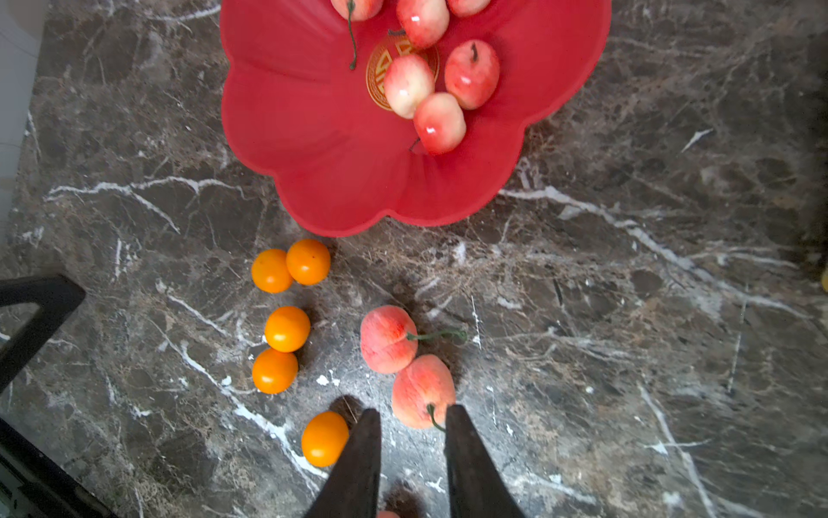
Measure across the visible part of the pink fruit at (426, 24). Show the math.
Real span ~ 3.2 cm
Endpoints: (400, 24), (448, 24)
Apparent span = 448 - 400 = 48 px
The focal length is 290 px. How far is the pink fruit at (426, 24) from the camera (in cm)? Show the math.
Depth = focal length * real span / apparent span = 290 * 3.2 / 48 = 19.3 cm
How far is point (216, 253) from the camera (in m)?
0.276
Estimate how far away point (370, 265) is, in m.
0.230
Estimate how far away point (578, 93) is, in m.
0.191
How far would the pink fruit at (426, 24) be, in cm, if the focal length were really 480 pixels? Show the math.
Depth = focal length * real span / apparent span = 480 * 3.2 / 48 = 32.0 cm
